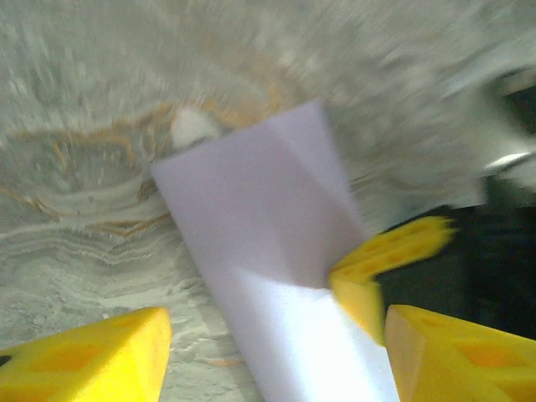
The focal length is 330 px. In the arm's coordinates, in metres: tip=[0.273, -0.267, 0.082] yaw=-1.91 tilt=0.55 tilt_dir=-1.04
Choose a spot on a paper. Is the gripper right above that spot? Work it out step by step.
Paper: at (260, 200)
Spot straight below the gripper: (224, 270)
Offset right in the image ≈ 0.017 m
Offset up in the image ≈ 0.033 m
Image right, in the arm's axes = (cos(yaw), sin(yaw)) = (cos(-1.91), sin(-1.91)) = (-0.333, -0.943)
Image up, in the arm's axes = (-sin(yaw), cos(yaw)) = (0.943, -0.333)
Move = offset right · image right + offset up · image up = 0.017 · (-0.333, -0.943) + 0.033 · (0.943, -0.333) = (0.025, -0.027) m
New position = tip + move = (0.273, -0.267) + (0.025, -0.027) = (0.298, -0.294) m
Distance to move = √(0.025² + (-0.027)²) = 0.037 m
Lined up (within 0.02 m)? 0.037 ≥ 0.02, so no
